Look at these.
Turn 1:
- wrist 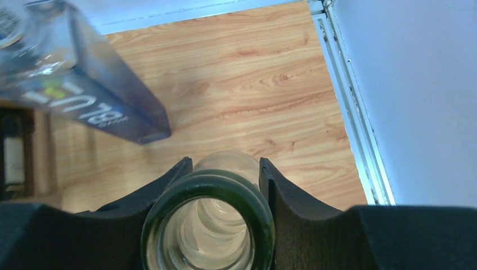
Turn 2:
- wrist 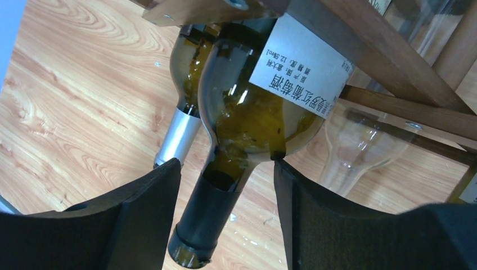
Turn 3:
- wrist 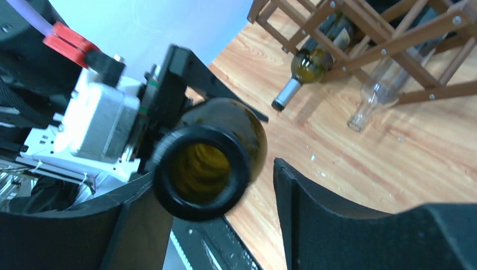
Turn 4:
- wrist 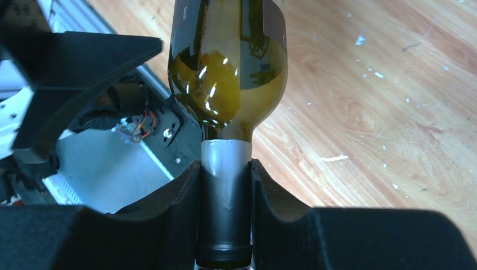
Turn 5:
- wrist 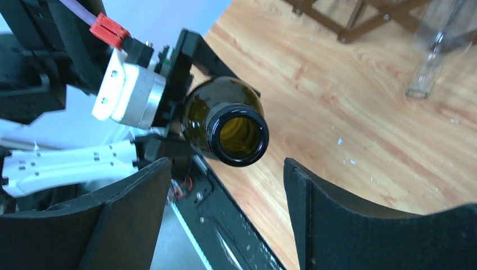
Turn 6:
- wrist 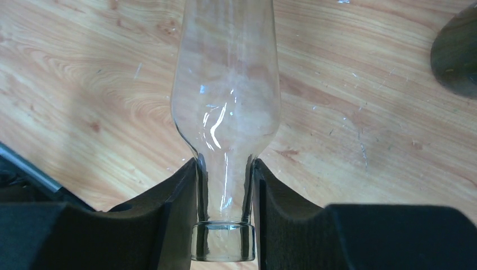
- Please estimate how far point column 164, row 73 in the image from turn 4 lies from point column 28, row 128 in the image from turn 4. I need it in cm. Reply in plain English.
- The distance separating point column 164, row 73 in the image from turn 4 and point column 28, row 128 in the image from turn 4 is roughly 28.0 cm.
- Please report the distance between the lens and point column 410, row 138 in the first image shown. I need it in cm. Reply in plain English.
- Point column 410, row 138 in the first image shown appears at a camera distance of 38.7 cm.
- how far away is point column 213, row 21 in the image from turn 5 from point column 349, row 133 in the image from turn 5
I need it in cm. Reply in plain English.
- As the crow flies, point column 349, row 133 in the image from turn 5 to point column 213, row 21 in the image from turn 5 is 52.6 cm.
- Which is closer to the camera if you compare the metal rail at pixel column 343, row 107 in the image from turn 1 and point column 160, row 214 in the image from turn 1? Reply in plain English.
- For the metal rail at pixel column 343, row 107 in the image from turn 1 versus point column 160, row 214 in the image from turn 1, closer to the camera is point column 160, row 214 in the image from turn 1.
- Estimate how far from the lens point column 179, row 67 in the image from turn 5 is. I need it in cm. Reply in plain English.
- Judging by eye, point column 179, row 67 in the image from turn 5 is 22.4 cm from the camera.
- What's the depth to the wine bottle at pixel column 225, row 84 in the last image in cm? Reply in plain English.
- The depth of the wine bottle at pixel column 225, row 84 in the last image is 13.1 cm.
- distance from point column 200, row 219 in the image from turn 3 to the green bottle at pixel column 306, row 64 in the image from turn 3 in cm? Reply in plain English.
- A string stretched from point column 200, row 219 in the image from turn 3 to the green bottle at pixel column 306, row 64 in the image from turn 3 would measure 45.2 cm.
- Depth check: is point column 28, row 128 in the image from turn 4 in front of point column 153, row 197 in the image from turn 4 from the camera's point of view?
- no
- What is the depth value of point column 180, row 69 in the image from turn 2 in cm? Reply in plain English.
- From where the picture was taken, point column 180, row 69 in the image from turn 2 is about 21.4 cm away.
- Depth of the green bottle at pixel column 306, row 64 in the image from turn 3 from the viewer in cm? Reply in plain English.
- From the lens, the green bottle at pixel column 306, row 64 in the image from turn 3 is about 48.6 cm away.
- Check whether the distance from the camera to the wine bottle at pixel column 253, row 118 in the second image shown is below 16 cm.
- yes
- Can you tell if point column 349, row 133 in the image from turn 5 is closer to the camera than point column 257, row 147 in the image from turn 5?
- no
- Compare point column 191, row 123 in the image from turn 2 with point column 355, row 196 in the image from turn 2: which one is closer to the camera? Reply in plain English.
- When point column 191, row 123 in the image from turn 2 and point column 355, row 196 in the image from turn 2 are compared by distance to the camera, the closer is point column 191, row 123 in the image from turn 2.
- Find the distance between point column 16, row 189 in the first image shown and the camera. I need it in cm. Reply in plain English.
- Point column 16, row 189 in the first image shown has a depth from the camera of 24.6 cm.
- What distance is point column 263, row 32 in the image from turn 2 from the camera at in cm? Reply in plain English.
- Along the camera's viewing axis, point column 263, row 32 in the image from turn 2 is 10.6 cm out.
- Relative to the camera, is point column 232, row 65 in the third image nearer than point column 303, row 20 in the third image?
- no
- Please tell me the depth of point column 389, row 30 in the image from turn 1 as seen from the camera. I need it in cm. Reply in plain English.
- The distance between the lens and point column 389, row 30 in the image from turn 1 is 37.8 cm.
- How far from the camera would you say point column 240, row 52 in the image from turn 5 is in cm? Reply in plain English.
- Point column 240, row 52 in the image from turn 5 sits 60.2 cm from the camera.
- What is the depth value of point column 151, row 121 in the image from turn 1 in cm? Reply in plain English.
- The camera's distance to point column 151, row 121 in the image from turn 1 comes out to 31.1 cm.
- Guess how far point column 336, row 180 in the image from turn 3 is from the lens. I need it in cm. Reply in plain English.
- Point column 336, row 180 in the image from turn 3 is at a depth of 46.1 cm.
